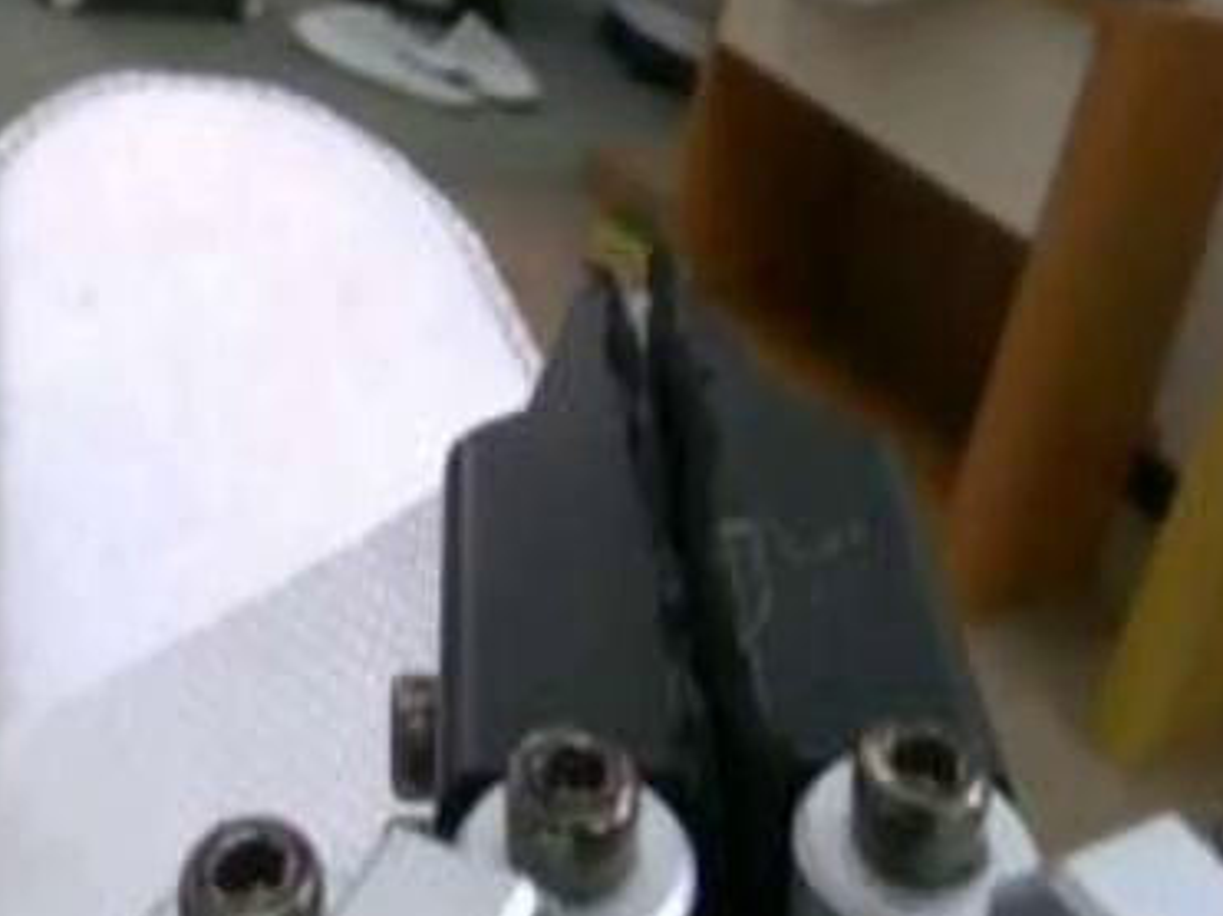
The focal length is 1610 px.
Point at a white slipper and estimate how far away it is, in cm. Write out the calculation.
Location: (367, 44)
Opposite edges: (303, 11), (480, 99)
Apparent size = √((480 − 303)² + (99 − 11)²) = 198 px
Actual size ≈ 26.1 cm
Depth = focal length × actual size ÷ apparent size = 1610 × 26.1 ÷ 198 = 212.2 cm
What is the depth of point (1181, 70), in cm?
139.5
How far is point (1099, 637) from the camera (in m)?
1.517
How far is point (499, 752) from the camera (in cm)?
9.2
